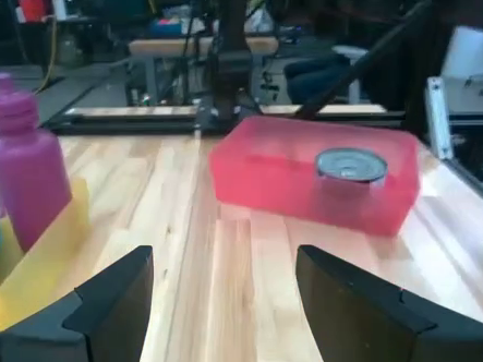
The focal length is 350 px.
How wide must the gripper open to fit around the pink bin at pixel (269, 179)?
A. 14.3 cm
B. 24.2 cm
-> B. 24.2 cm
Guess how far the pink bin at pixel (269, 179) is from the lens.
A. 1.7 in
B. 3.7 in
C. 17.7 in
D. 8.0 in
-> C. 17.7 in
